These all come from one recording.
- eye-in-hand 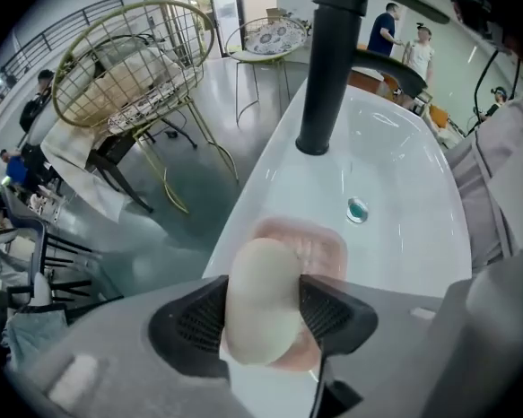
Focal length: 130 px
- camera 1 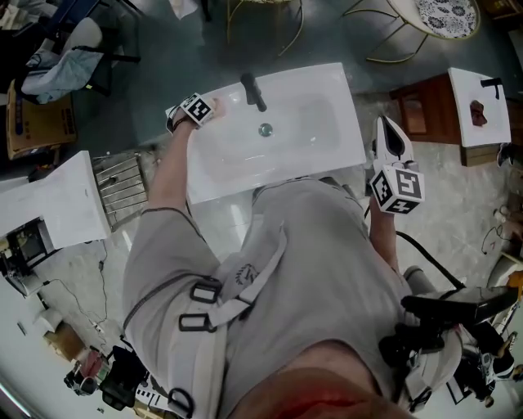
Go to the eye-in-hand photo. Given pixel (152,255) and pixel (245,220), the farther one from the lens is pixel (152,255).
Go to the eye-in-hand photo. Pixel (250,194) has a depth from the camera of 14 cm.
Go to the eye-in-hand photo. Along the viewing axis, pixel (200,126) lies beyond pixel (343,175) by 78 cm.
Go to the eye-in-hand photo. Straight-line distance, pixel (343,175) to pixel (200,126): 115 cm.
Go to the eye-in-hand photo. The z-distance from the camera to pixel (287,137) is 18 cm.
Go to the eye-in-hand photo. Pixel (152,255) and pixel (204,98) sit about 171 cm from each other.
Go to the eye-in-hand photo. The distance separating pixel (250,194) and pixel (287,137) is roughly 11 cm.
